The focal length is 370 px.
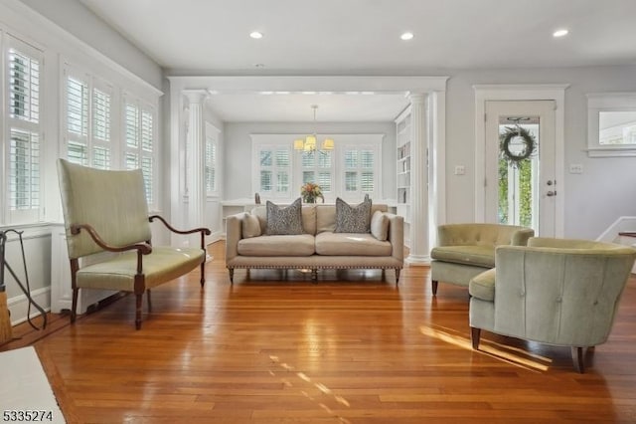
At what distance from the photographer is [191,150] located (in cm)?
512

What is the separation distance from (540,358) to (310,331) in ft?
4.68

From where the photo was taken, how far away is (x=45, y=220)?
9.89 feet

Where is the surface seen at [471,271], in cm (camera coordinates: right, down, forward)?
(137, 53, 326)

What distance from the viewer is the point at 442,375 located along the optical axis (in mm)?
1953

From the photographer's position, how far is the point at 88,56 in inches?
138

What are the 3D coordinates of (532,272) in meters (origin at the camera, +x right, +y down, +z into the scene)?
(1.19, 0.33, 2.03)

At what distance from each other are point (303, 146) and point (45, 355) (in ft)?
16.5

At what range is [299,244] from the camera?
159 inches

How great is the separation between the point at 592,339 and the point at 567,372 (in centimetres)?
22

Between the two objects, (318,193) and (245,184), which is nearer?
(318,193)

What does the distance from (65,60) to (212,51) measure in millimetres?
1639

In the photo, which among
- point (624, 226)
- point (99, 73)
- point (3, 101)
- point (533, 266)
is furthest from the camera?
point (624, 226)

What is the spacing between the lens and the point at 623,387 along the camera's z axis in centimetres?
183

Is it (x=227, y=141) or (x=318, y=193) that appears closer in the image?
(x=318, y=193)

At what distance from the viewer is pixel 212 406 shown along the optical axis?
5.45 ft

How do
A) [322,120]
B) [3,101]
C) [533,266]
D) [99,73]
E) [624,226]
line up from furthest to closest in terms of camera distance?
[322,120] > [624,226] > [99,73] > [3,101] > [533,266]

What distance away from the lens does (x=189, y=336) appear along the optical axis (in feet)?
8.18

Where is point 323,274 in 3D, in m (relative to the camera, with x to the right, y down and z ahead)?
(0.07, 0.77, 4.56)

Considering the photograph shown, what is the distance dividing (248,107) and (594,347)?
250 inches

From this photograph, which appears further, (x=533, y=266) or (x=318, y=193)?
(x=318, y=193)

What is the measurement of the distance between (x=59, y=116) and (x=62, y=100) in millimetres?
158

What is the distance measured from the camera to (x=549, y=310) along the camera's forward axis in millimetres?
2012
